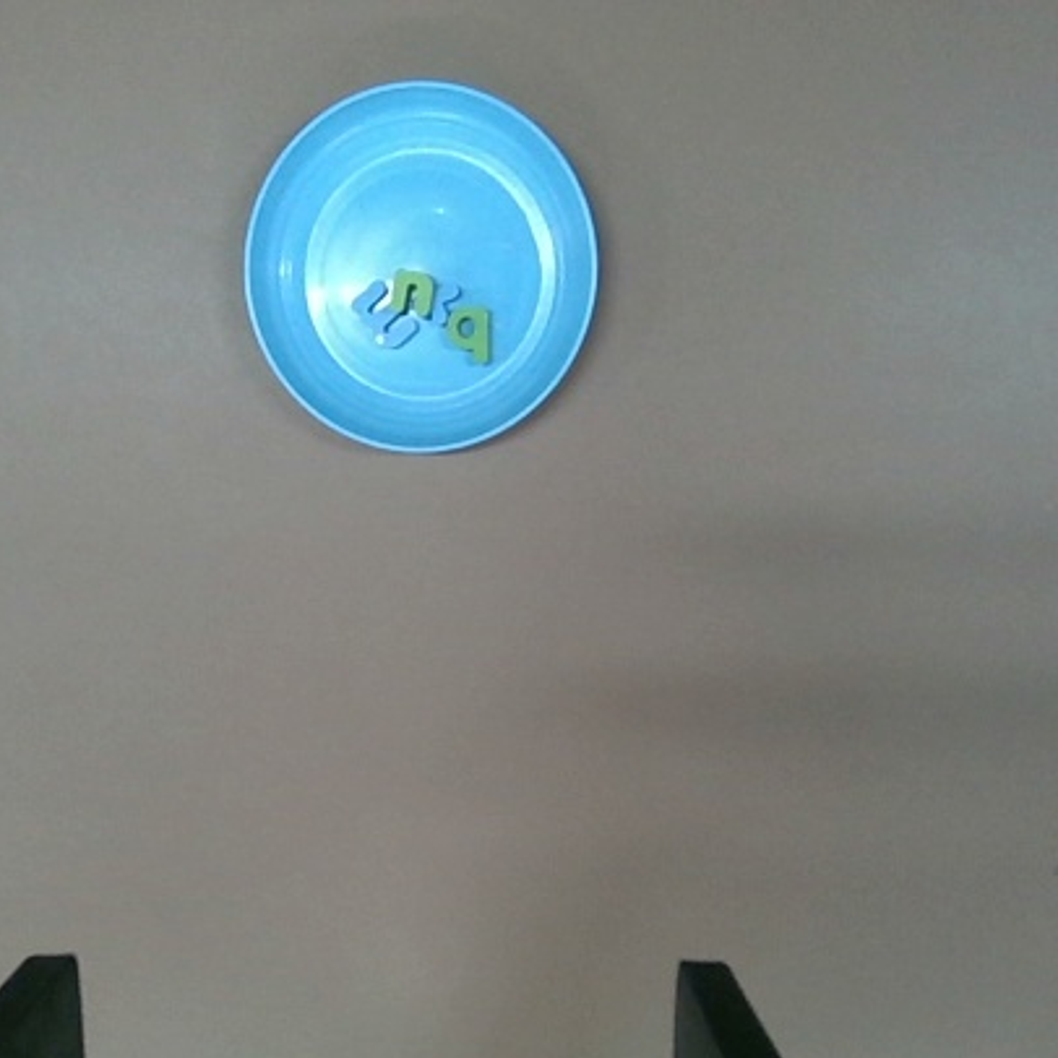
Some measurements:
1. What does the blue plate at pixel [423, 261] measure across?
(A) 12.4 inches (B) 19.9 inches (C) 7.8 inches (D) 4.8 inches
(C) 7.8 inches
